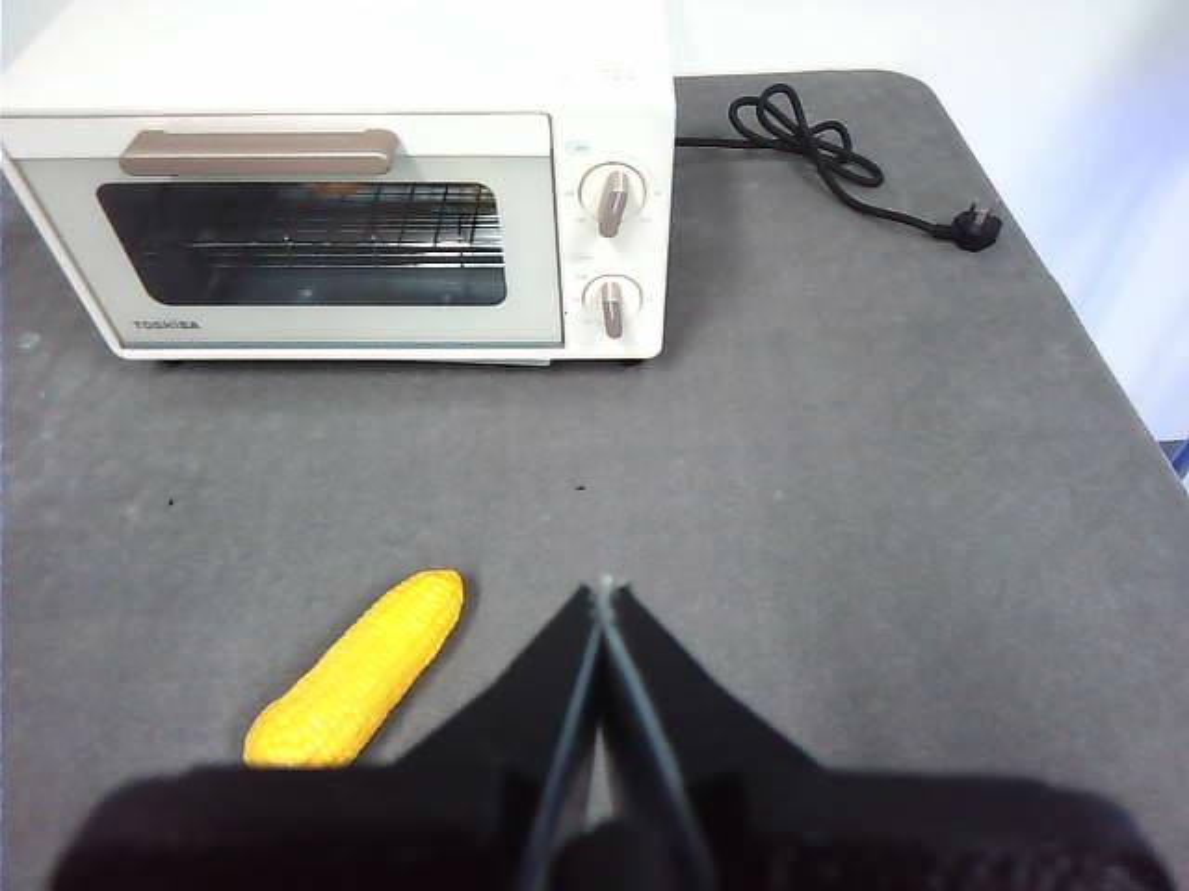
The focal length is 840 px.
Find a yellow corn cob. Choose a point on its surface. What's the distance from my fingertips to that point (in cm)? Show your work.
Where the fingertips would meet: at (609, 604), depth ≈ 13.4 cm
Yellow corn cob: at (327, 715), depth ≈ 38.0 cm
Forward = object depth - fingertip depth = 38.0 - 13.4 = 24.6 cm
Right of the fingertips ≈ -12.7 cm
Down from the fingertips ≈ 9.8 cm
Distance = sqrt(forward^2 + right^2 + down^2) = sqrt(24.6^2 + (-12.7)^2 + 9.8^2) = 29.4 cm
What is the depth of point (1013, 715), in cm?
42.5
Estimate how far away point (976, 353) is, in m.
0.600
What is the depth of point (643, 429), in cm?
55.2
